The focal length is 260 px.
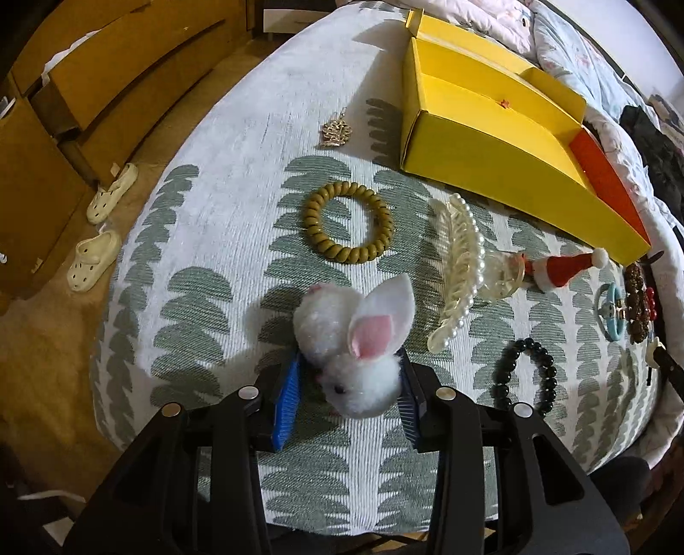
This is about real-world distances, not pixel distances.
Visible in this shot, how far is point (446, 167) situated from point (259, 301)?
0.15 meters

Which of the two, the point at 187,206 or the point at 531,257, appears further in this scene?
the point at 531,257

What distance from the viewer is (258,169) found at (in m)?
0.17

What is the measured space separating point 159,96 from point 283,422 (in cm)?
101.4

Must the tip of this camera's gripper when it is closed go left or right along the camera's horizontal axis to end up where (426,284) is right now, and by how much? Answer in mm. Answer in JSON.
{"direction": "right", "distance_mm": 51}

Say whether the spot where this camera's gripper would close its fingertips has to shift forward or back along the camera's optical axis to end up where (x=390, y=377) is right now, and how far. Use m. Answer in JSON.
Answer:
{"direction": "back", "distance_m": 0.040}

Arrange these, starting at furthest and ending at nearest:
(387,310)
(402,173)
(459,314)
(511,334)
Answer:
(402,173) > (511,334) > (459,314) > (387,310)

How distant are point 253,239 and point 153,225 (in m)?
0.09

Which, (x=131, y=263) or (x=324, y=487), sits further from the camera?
(x=131, y=263)

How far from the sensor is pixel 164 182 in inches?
7.23

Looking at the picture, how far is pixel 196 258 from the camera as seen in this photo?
14.0 cm

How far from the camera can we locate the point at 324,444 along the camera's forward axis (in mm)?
112

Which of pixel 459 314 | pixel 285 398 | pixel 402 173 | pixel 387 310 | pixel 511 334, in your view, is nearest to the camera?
pixel 285 398

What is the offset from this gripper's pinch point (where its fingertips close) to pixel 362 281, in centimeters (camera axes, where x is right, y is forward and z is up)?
(1.1, 1.8, 3.3)

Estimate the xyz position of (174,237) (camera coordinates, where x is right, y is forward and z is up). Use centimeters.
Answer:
(-11.3, 14.9, 2.7)

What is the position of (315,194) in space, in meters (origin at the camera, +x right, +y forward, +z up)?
(-0.017, 0.158, 0.052)

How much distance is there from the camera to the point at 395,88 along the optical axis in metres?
0.23

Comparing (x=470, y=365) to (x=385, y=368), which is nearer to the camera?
(x=385, y=368)

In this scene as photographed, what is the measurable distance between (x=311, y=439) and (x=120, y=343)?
0.13 meters

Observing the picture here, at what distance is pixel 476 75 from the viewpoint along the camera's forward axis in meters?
0.26

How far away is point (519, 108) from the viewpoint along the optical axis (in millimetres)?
284

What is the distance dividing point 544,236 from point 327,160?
0.21 meters

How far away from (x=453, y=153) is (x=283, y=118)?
0.14 metres

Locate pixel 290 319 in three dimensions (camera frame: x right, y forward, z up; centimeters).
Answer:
(-2.7, 13.1, -2.1)

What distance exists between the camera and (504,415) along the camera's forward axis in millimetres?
66

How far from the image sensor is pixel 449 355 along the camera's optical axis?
0.14 meters

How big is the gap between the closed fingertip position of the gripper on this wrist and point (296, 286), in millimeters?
40
